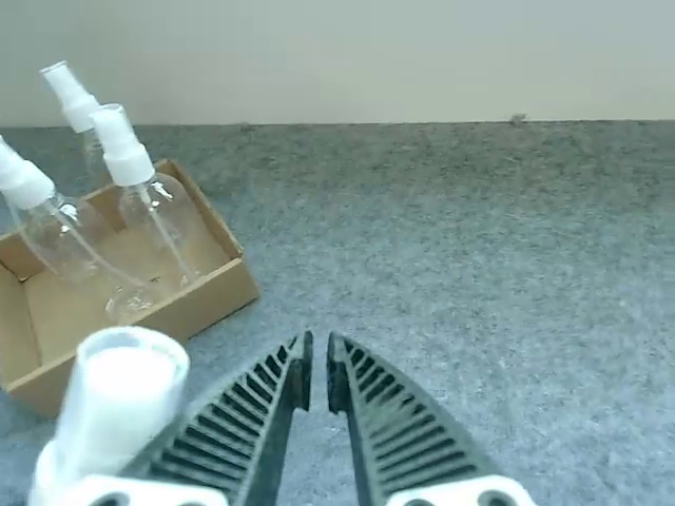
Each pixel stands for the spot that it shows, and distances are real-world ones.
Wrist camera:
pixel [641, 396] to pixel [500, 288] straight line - 9.7 centimetres
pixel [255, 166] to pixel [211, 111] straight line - 10.0 centimetres
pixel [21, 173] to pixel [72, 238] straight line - 5.1 centimetres
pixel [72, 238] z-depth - 28.8 centimetres
